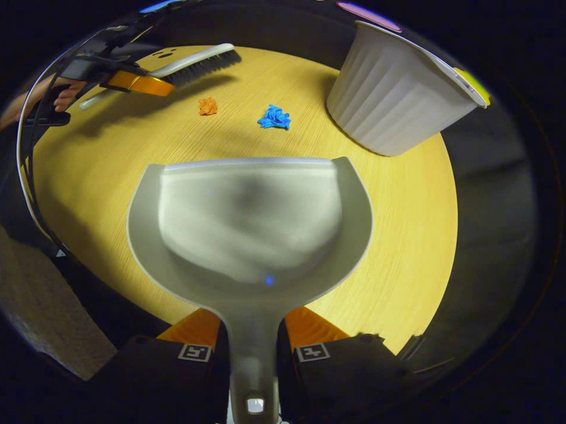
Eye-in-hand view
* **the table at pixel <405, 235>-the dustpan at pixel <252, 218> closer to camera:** dustpan
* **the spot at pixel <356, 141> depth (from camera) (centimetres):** 29
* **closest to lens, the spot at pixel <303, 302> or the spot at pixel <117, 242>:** spot at pixel <303, 302>
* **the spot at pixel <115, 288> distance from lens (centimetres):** 16
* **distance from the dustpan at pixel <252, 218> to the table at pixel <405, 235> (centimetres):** 25
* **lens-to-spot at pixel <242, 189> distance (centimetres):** 19
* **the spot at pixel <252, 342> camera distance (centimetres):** 8
